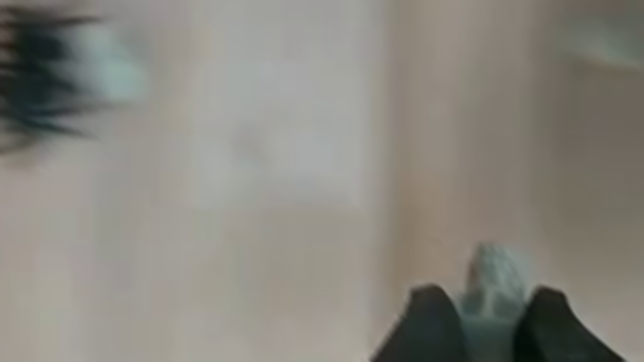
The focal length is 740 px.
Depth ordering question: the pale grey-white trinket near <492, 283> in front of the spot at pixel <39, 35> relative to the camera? Yes
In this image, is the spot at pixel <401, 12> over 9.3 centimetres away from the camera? Yes
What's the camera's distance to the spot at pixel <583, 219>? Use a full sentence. From the viewpoint of this photo, the spot at pixel <583, 219> is 18.4 centimetres away.
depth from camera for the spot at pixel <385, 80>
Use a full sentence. Seen from the camera, the spot at pixel <385, 80> lies at a depth of 18.9 centimetres.
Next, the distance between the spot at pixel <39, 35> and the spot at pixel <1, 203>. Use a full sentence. The direct distance between the spot at pixel <39, 35> and the spot at pixel <1, 203> works out to 4.4 centimetres.
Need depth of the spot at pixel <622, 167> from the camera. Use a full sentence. By my estimate, the spot at pixel <622, 167> is 18.2 centimetres from the camera.
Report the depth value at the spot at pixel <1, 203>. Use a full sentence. Looking through the camera, the spot at pixel <1, 203> is about 20.2 centimetres away.
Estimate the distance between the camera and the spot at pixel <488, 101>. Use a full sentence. The distance from the camera to the spot at pixel <488, 101> is 18.6 centimetres.
